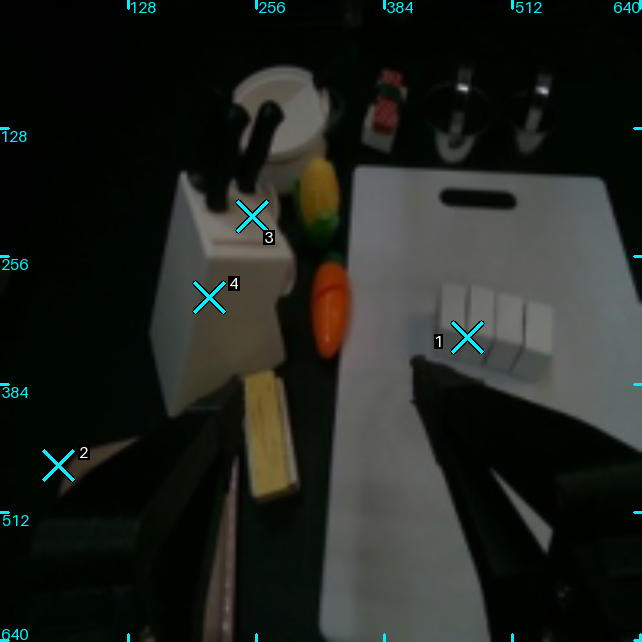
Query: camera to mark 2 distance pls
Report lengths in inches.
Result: around 13.0 in
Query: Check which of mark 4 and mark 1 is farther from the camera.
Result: mark 1
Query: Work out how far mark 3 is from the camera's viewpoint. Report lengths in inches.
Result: around 11.2 in
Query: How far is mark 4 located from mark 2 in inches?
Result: around 7.6 in
